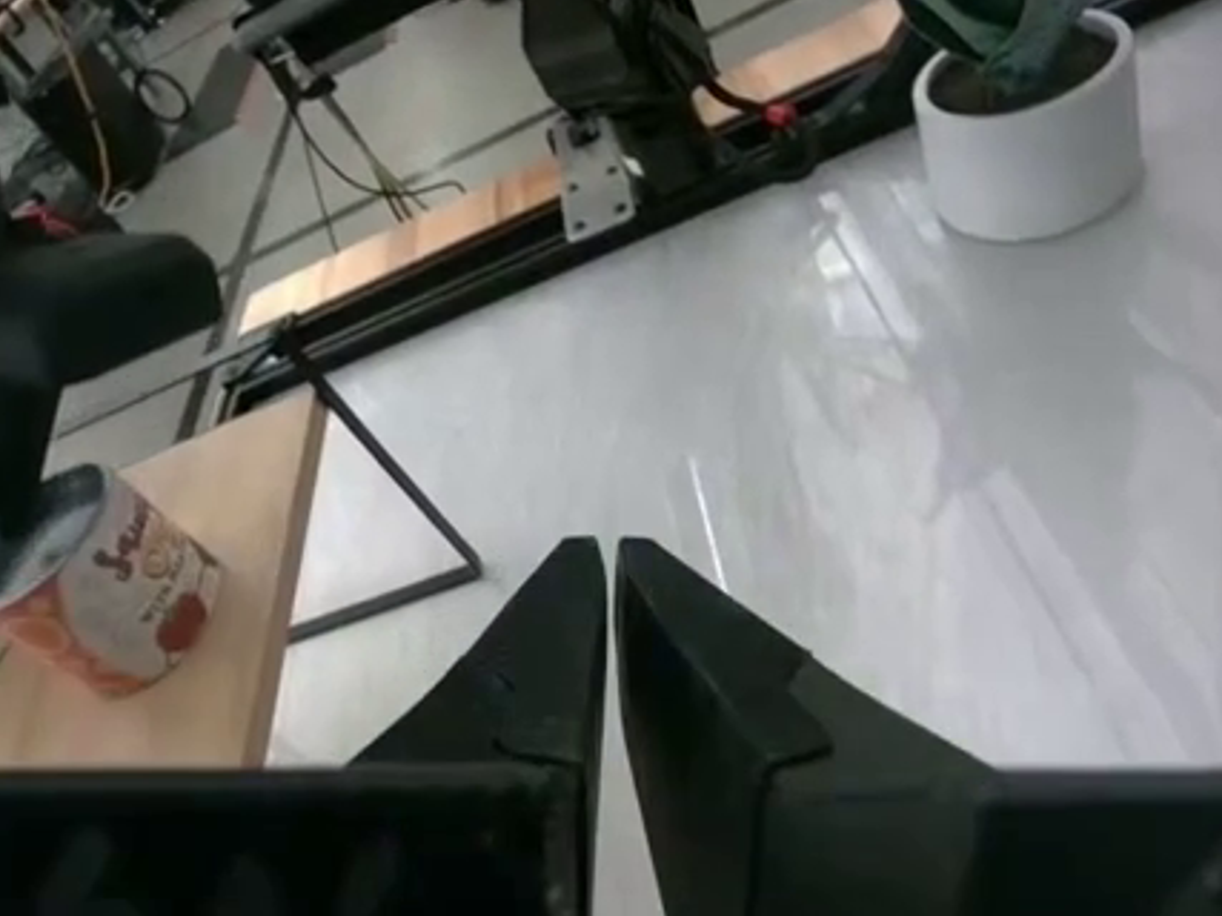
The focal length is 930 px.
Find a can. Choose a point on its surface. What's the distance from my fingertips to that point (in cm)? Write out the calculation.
Where the fingertips would meet: at (609, 577), depth ≈ 11.0 cm
Can: at (93, 591), depth ≈ 29.6 cm
Ahead = object depth - fingertip depth = 29.6 - 11.0 = 18.6 cm
Right of the fingertips ≈ -14.8 cm
Down from the fingertips ≈ 3.7 cm
Straight-line distance = sqrt(ahead^2 + right^2 + down^2) = sqrt(18.6^2 + (-14.8)^2 + 3.7^2) = 24.1 cm
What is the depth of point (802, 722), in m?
0.064
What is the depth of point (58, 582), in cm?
28.9
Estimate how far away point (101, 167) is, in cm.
401.6
